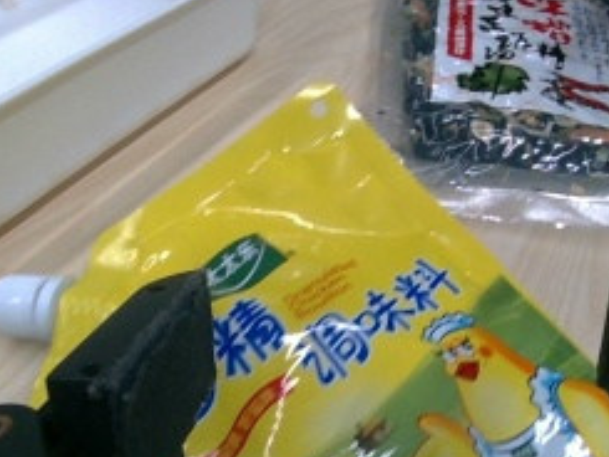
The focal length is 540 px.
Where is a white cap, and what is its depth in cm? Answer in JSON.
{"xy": [21, 299], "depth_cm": 16.2}
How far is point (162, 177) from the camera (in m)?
0.223
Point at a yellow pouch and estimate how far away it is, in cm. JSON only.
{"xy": [413, 438], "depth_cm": 14.4}
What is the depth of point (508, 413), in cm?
15.1
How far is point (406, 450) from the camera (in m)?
0.142
